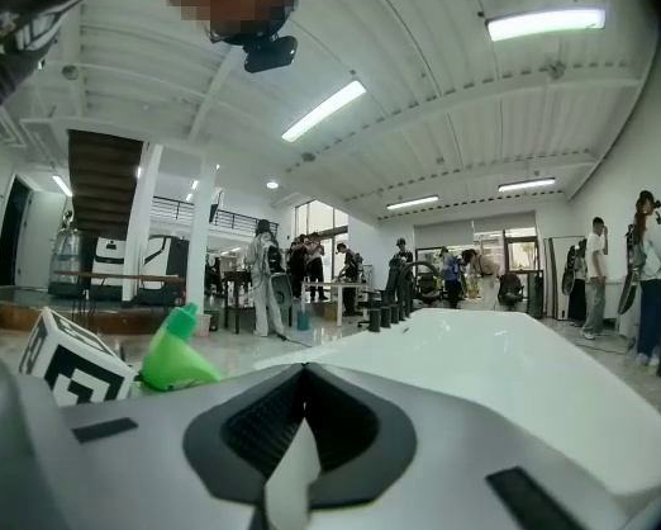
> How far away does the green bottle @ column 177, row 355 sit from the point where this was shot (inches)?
5.7 in
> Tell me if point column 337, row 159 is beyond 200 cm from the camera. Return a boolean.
true
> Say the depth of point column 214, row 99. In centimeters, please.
156.8 cm
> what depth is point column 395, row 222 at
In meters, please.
5.690 m
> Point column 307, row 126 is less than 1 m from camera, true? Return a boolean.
false
